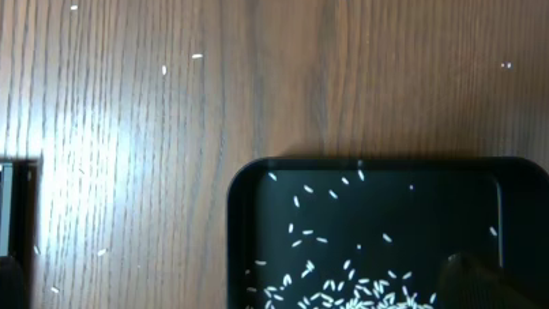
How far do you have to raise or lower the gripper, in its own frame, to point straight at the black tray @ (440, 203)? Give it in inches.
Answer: 4.0in down
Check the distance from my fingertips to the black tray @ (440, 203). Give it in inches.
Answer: 9.2in
